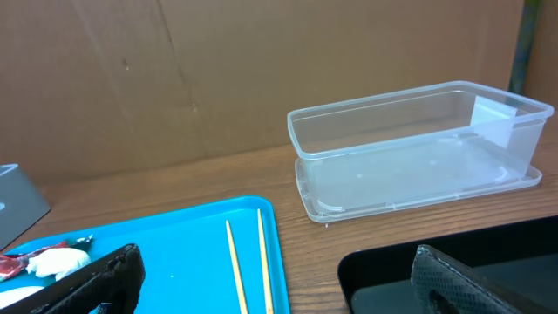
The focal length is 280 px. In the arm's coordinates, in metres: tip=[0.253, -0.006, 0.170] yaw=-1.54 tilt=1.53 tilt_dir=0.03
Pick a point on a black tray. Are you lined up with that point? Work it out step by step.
Black tray: at (510, 251)
Spot straight below the gripper: below the image
Error right in the image: about 0.203 m
Error up in the image: about 0.136 m
Image right, in the arm's axes = (cos(yaw), sin(yaw)) = (cos(-1.54), sin(-1.54)) = (0.031, -1.000)
Image up, in the arm's axes = (-sin(yaw), cos(yaw)) = (1.000, 0.031)
Move = error right * image right + error up * image up = 0.203 * (0.031, -1.000) + 0.136 * (1.000, 0.031) = (0.142, -0.199) m
Target = tip + move = (0.253, -0.006) + (0.142, -0.199) = (0.395, -0.205) m
Length of the move = sqrt(0.142^2 + (-0.199)^2) = 0.244 m
Lined up (within 0.02 m)? 0.244 >= 0.02, so no
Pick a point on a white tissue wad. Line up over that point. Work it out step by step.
White tissue wad: at (57, 262)
Spot straight below the gripper: below the image
Error right in the image: about -0.305 m
Error up in the image: about 0.183 m
Image right, in the arm's axes = (cos(yaw), sin(yaw)) = (cos(-1.54), sin(-1.54)) = (0.031, -1.000)
Image up, in the arm's axes = (-sin(yaw), cos(yaw)) = (1.000, 0.031)
Move = error right * image right + error up * image up = -0.305 * (0.031, -1.000) + 0.183 * (1.000, 0.031) = (0.174, 0.311) m
Target = tip + move = (0.253, -0.006) + (0.174, 0.311) = (0.427, 0.305) m
Length of the move = sqrt(0.174^2 + 0.311^2) = 0.356 m
Lined up before the move (within 0.02 m)? 0.356 >= 0.02, so no
